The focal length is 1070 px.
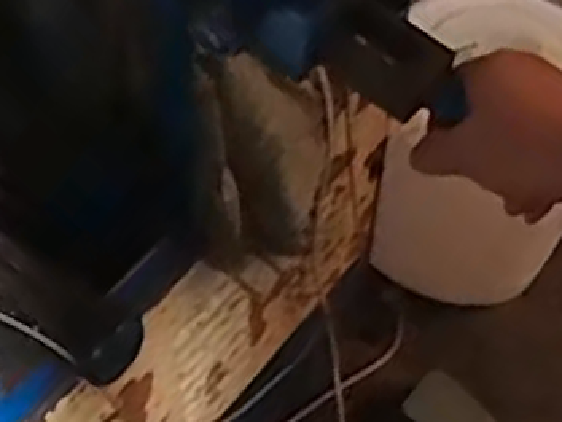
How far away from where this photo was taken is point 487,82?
549 millimetres

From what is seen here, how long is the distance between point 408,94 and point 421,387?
0.774 m

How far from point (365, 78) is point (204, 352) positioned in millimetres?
450

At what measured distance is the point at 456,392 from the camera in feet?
4.271

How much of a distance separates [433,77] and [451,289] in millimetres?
986

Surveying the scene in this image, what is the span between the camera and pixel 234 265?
84.8cm

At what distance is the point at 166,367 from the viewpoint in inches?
36.08

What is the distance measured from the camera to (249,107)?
0.801 meters

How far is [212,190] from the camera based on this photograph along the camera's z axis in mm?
795

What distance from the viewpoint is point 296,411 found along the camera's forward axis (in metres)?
1.368

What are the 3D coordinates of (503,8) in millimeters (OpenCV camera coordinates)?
(279, -252, 1381)

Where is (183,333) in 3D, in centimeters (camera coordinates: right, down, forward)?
(-8.3, 10.5, 91.2)

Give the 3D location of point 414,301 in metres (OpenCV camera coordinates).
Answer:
(0.180, 0.122, 1.440)

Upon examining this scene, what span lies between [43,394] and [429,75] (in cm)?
37.5

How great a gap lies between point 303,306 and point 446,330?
357 mm

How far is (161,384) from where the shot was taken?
0.925 metres

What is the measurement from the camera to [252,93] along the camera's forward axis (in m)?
0.798

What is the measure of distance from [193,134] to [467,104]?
271mm
